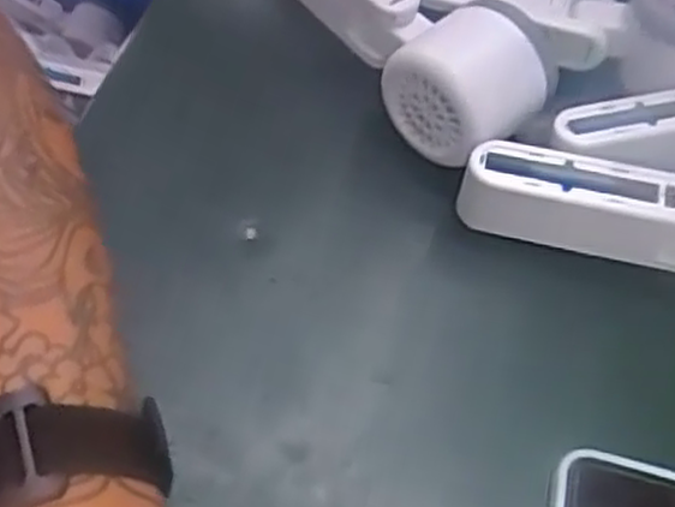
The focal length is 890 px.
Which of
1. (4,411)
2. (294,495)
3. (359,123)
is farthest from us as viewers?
(359,123)

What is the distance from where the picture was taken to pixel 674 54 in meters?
0.381

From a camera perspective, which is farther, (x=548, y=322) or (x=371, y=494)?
(x=548, y=322)

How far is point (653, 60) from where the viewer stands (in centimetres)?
38.4

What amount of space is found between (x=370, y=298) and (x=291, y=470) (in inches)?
3.09

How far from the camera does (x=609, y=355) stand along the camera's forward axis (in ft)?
1.217

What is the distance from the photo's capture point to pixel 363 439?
0.342 m

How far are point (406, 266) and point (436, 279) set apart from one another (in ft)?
0.045

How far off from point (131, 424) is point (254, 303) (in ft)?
0.331

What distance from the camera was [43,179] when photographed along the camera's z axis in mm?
303

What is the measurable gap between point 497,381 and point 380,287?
0.059 meters

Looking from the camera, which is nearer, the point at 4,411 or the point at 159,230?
the point at 4,411

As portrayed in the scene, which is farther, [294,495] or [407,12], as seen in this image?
[407,12]

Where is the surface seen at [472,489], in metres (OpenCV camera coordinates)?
(0.049, 0.086, 0.340)

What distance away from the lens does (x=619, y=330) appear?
0.376m

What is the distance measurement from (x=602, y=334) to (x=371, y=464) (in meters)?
0.111

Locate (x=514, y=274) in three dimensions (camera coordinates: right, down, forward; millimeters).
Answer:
(74, 8, 387)

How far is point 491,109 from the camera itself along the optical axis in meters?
0.380

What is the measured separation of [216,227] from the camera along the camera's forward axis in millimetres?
380

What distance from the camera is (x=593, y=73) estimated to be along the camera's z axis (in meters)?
0.414

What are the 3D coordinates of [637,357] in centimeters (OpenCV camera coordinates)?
(11.8, 4.1, 37.1)

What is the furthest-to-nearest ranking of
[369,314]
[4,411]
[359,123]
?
[359,123] → [369,314] → [4,411]

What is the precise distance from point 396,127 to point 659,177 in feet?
0.360
